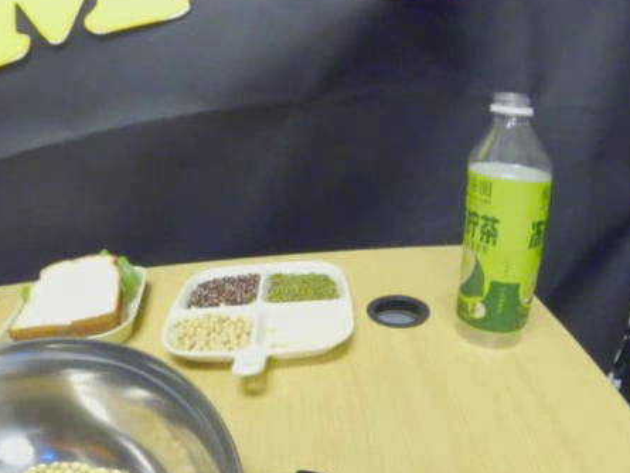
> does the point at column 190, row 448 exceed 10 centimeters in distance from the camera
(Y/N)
Y
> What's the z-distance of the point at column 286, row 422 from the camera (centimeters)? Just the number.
26.6
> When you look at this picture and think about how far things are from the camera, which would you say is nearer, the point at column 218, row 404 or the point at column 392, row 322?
point at column 218, row 404
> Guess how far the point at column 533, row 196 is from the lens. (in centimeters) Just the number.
28.6
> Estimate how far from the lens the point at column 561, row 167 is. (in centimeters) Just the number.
62.4
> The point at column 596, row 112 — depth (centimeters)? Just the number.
59.1
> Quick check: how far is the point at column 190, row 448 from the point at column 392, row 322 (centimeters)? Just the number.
22.9
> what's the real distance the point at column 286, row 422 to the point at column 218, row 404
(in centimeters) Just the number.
5.4
